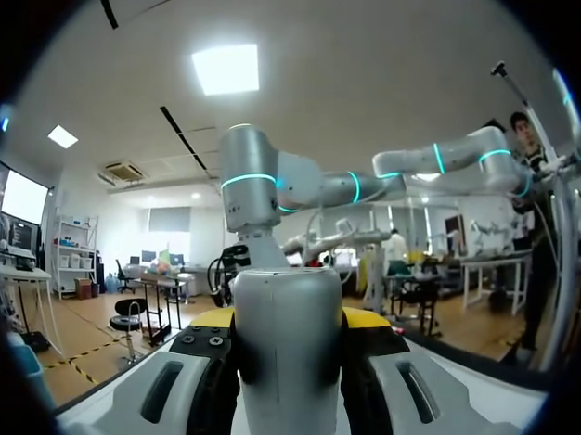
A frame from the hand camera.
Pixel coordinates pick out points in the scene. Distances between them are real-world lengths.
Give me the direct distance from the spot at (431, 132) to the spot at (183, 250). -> Looks like 559.6 centimeters.
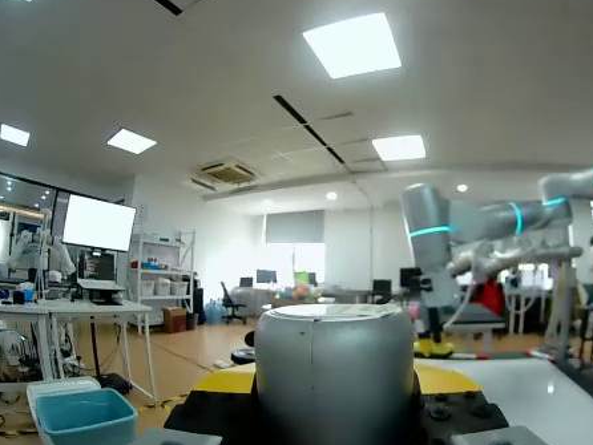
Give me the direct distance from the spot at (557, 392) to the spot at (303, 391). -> Looks like 61.1 centimeters.
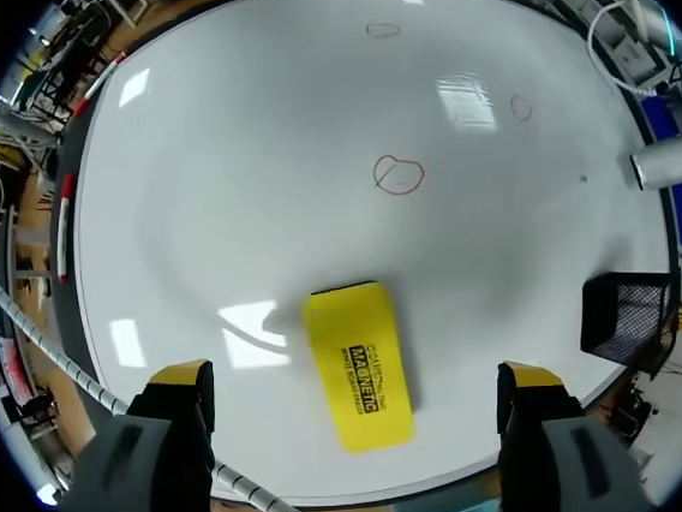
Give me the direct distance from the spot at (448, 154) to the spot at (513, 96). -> Looks like 11.5 centimeters.
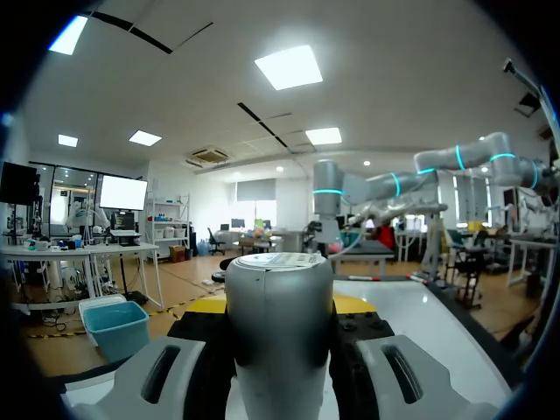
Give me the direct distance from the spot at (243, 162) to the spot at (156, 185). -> Looks like 243.1 centimeters.
